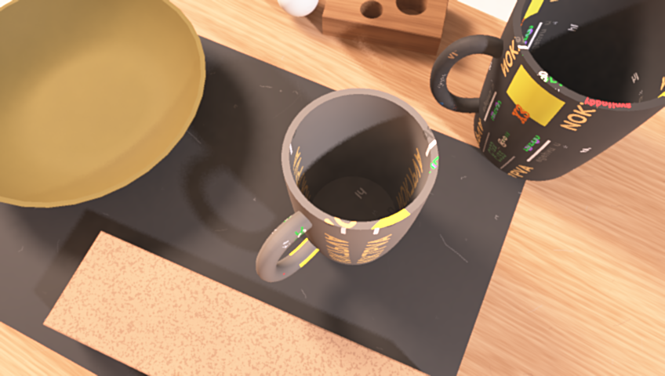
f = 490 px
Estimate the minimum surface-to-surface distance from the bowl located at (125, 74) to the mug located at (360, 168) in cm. 8
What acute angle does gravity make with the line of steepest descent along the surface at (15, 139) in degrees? 67
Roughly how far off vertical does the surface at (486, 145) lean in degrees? 7
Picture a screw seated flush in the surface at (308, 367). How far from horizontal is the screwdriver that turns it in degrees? 90
